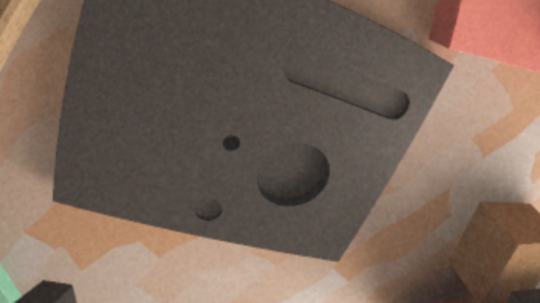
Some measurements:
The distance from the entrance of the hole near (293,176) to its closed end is 1 cm.
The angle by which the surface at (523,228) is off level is 90 degrees.
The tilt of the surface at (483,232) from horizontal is 90 degrees.
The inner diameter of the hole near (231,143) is 1 cm.
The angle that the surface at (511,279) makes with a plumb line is 90 degrees.
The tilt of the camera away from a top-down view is 30 degrees.
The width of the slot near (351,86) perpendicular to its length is 2 cm.
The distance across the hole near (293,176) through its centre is 4 cm.
